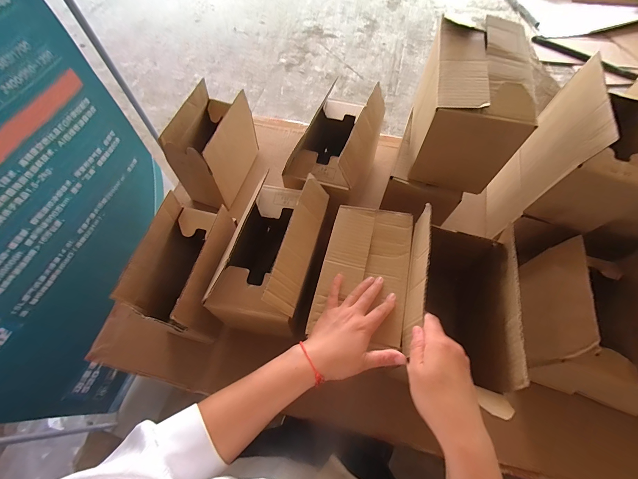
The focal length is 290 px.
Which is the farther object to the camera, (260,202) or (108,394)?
(108,394)

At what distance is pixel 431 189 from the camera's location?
53.7 centimetres

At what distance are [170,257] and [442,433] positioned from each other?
47.1 cm

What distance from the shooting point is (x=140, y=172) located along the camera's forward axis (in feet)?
3.008

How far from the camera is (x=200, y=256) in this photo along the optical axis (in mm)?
427

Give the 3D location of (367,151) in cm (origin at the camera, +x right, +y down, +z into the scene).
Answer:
(10.0, -18.2, 59.6)

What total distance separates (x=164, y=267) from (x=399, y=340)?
40.7 centimetres

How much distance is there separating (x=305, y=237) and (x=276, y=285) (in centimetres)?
9.7

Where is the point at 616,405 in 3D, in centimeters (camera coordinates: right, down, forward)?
(49.2, 27.5, 47.6)

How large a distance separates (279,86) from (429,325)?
224.6 centimetres

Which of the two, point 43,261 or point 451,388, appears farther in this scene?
point 43,261

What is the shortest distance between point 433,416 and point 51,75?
3.070ft

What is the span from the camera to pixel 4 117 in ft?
1.851

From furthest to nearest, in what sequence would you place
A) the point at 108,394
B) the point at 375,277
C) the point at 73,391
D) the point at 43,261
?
the point at 108,394, the point at 73,391, the point at 43,261, the point at 375,277

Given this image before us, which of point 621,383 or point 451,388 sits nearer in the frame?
point 451,388

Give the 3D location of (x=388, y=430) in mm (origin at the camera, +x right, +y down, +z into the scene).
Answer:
(130, 357, 537)

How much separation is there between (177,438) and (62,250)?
70.4 cm

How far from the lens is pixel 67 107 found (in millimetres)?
662

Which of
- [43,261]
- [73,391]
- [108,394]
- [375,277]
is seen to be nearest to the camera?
[375,277]

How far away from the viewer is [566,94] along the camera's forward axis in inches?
19.41

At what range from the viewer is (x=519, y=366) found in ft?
1.078

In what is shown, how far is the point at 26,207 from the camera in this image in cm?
64.2

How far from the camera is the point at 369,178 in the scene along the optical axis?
71.9 cm
